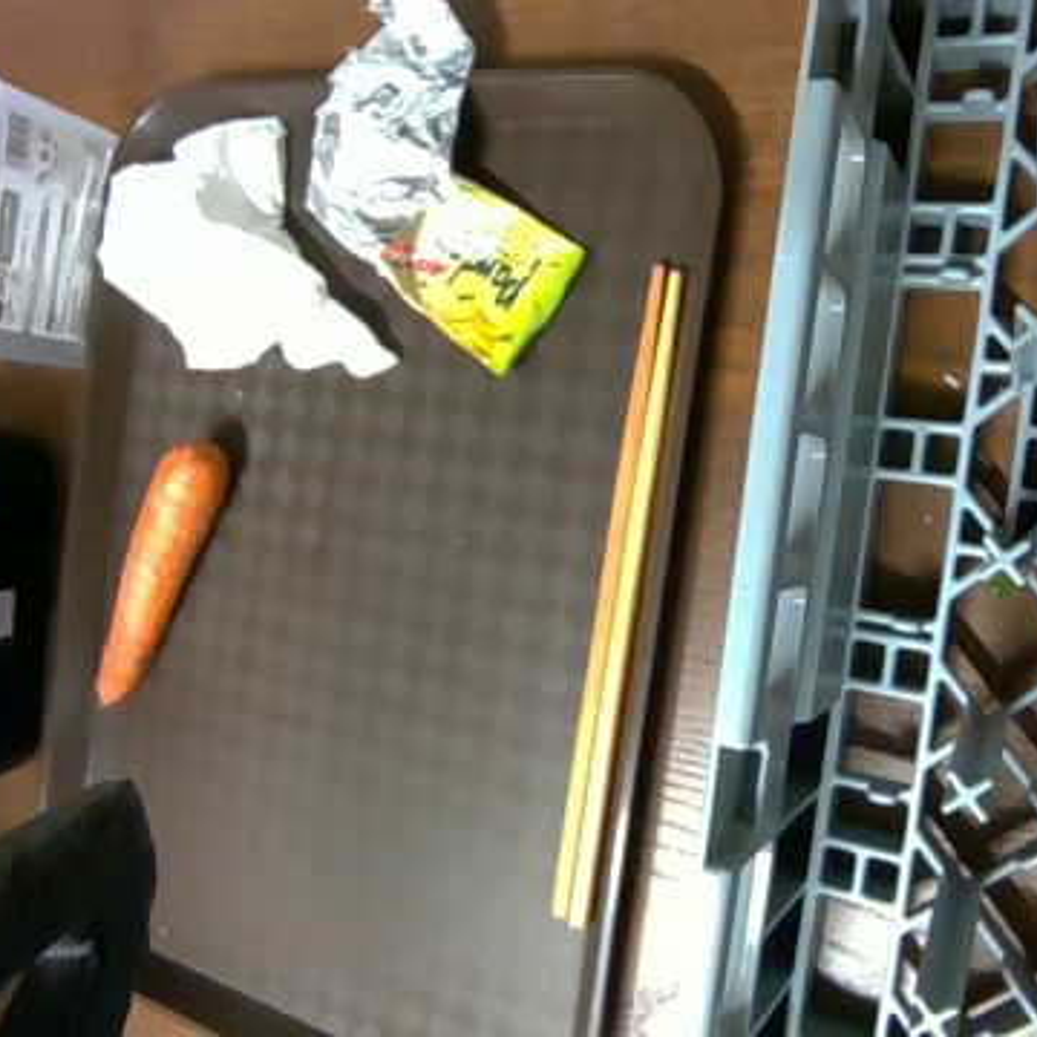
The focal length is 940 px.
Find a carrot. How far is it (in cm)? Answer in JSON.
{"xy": [162, 566], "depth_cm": 40.1}
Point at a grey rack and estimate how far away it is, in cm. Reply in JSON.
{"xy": [874, 462], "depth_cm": 29.1}
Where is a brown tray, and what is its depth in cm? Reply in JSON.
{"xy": [398, 663], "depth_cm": 37.6}
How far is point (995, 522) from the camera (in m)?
0.280
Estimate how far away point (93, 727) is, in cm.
44.3
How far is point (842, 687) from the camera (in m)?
0.295
